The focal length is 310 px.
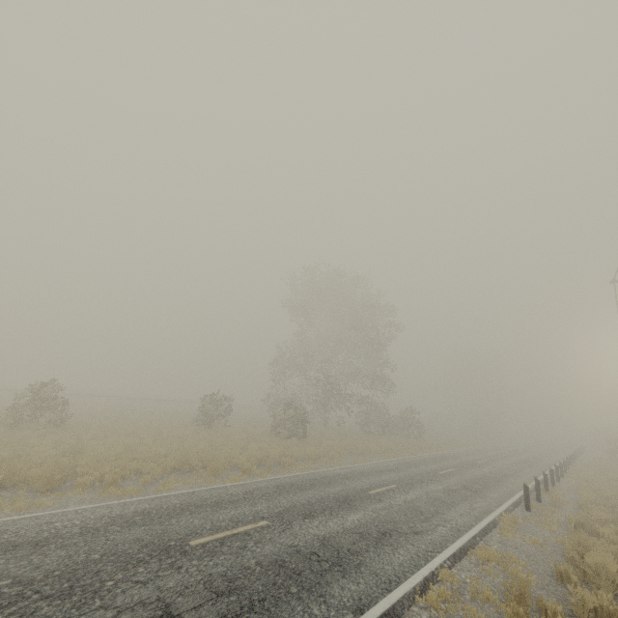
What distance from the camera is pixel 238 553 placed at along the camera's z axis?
258 inches

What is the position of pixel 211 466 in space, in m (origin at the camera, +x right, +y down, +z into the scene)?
(-4.12, 6.70, 13.12)

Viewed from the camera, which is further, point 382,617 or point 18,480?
point 18,480

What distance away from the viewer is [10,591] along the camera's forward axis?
15.6 ft

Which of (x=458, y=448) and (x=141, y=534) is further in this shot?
(x=458, y=448)

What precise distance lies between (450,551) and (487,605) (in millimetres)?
1866

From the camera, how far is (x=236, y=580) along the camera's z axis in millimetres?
5652

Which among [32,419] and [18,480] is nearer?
[18,480]

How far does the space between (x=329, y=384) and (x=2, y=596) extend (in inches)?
1047

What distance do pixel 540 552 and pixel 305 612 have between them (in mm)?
7976

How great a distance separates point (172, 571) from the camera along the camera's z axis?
18.7 feet

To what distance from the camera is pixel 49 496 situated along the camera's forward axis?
909 centimetres

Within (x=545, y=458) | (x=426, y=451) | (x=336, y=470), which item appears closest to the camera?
(x=336, y=470)

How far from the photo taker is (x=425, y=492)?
1281 cm

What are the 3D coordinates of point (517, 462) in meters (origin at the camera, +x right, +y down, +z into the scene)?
(16.65, 12.24, 24.72)

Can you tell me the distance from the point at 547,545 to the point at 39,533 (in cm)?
1367

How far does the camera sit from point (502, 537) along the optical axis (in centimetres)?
968

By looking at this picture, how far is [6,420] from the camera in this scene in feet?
55.3

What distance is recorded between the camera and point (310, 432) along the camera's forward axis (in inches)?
1172

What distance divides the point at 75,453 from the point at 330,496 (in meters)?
11.3

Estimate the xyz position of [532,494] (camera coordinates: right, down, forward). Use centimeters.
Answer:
(1121, 932, 1550)

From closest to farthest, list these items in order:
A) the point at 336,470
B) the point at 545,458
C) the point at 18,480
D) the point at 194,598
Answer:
the point at 194,598 → the point at 18,480 → the point at 336,470 → the point at 545,458

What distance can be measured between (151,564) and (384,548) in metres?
5.28
